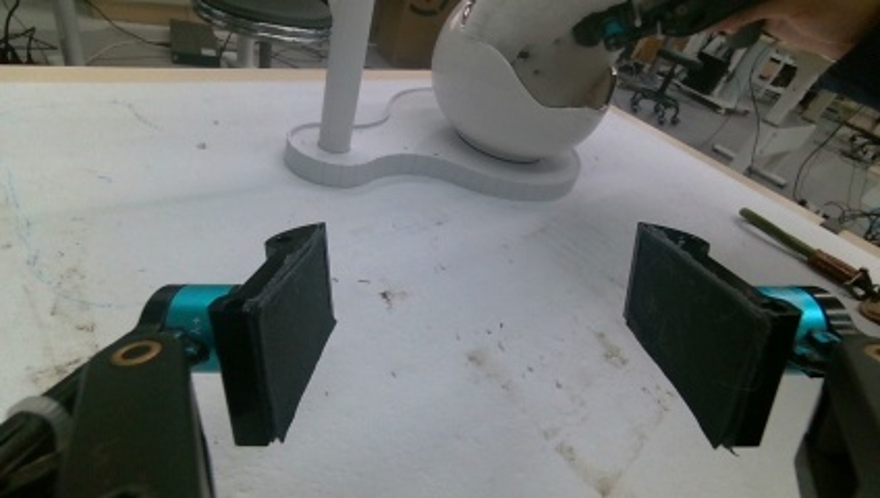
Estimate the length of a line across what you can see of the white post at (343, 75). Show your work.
Physical size ≈ 1.9 cm
Opposite edges: (326, 74), (359, 77)
Apparent size = √((359 − 326)² + (77 − 74)²) = 33 px
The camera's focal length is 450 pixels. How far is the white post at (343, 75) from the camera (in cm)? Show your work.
Distance = focal length × physical size ÷ apparent size = 450 × 1.9 ÷ 33 = 25.9 cm
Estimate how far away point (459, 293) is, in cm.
23.3
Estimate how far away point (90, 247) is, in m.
0.191
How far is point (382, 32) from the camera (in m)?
2.595
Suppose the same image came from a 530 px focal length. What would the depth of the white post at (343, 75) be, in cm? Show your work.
Distance = focal length × physical size ÷ apparent size = 530 × 1.9 ÷ 33 = 30.5 cm
